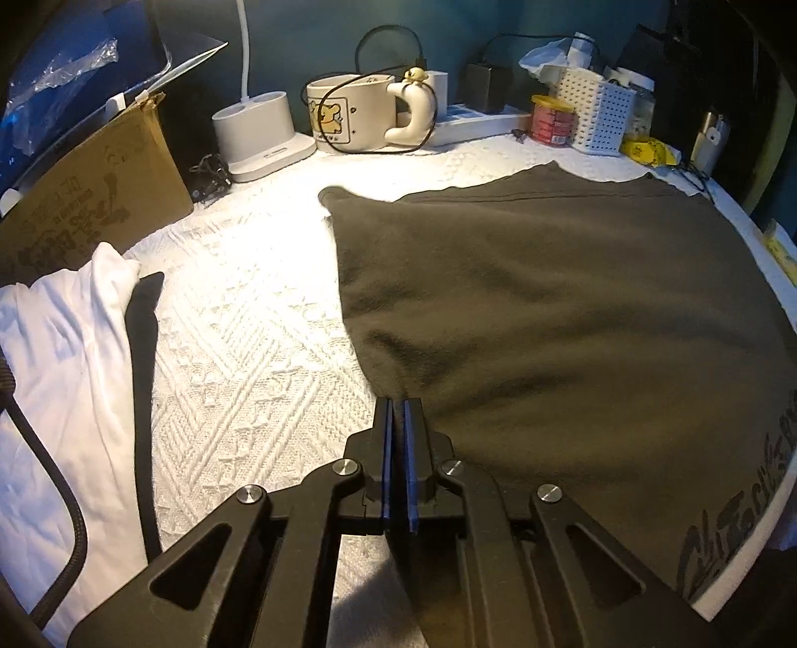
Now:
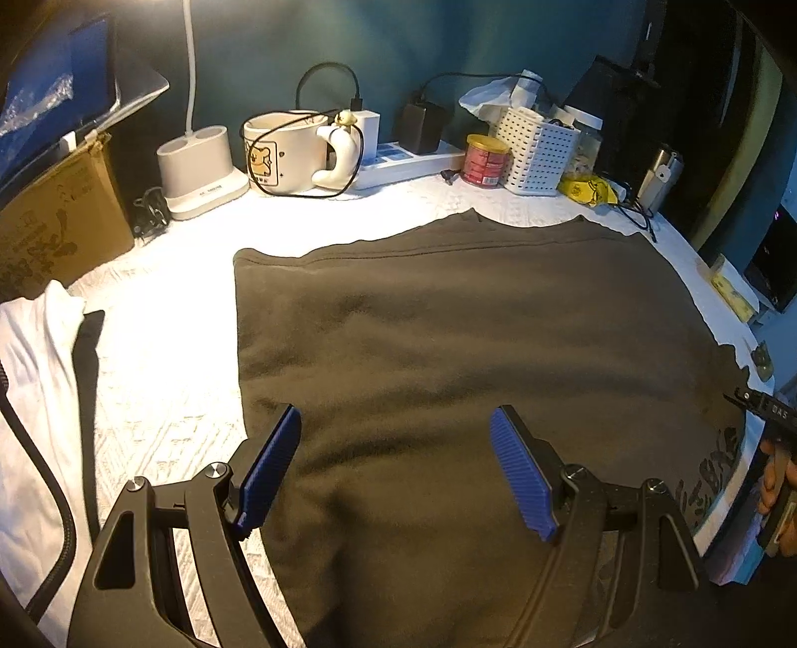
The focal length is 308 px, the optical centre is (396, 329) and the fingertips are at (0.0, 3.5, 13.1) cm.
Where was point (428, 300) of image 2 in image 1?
[544, 237]
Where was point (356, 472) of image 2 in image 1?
[497, 415]
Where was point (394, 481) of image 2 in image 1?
[538, 422]
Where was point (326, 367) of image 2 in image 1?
[450, 300]
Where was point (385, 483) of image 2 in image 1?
[529, 425]
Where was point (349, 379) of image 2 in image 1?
[479, 312]
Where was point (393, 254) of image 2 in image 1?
[489, 199]
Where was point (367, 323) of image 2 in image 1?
[487, 256]
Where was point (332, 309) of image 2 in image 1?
[449, 241]
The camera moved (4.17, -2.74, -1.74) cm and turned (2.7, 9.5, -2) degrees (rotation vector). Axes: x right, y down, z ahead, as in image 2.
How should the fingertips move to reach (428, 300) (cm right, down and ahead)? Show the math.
Match in image 1: (544, 237)
Lens distortion: too large to triangulate
Estimated depth ≈ 21.0 cm
Right of the camera = (x - centre x) * depth / focal length = (428 - 396) * 21.0 / 308 = 2.2 cm
Down from the camera = (y - centre y) * depth / focal length = (300 - 329) * 21.0 / 308 = -2.0 cm
Offset = (right, down, depth) - fingertips = (2.2, -2.0, 21.0) - (0.0, 3.5, 13.1) = (2.2, -5.5, 7.9) cm
Would closing now pinch that exact spot? no
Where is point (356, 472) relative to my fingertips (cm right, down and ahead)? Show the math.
Match in image 1: (497, 415)
Lens distortion: too large to triangulate
Estimated depth ≈ 13.7 cm
Right of the camera ≈ -1.9 cm
Down from the camera ≈ 6.9 cm
Offset = (right, down, depth) - fingertips = (-1.9, 6.9, 13.7) - (0.0, 3.5, 13.1) = (-1.9, 3.4, 0.6) cm
Would closing now pinch that exact spot? no
